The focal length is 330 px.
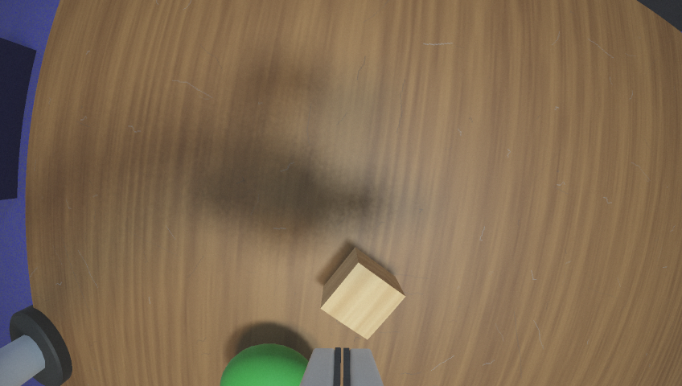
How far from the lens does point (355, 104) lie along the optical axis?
21.5 centimetres

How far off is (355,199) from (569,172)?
0.171m

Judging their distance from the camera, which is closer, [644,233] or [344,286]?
[344,286]

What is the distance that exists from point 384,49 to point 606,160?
208 mm

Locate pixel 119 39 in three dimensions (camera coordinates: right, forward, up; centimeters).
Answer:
(-18.1, 20.9, 12.5)

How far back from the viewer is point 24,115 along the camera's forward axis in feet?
3.125

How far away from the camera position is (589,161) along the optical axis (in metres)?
0.219

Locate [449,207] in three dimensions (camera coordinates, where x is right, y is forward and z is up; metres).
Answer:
(0.074, 0.221, -0.010)

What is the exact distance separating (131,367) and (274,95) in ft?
0.873

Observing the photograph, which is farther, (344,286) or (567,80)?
(567,80)

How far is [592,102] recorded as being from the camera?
8.47 inches

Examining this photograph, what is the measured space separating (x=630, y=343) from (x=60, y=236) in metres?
0.569

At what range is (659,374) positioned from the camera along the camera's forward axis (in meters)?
0.239

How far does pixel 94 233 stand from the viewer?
221 millimetres

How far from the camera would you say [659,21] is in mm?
208

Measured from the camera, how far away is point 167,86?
213 millimetres
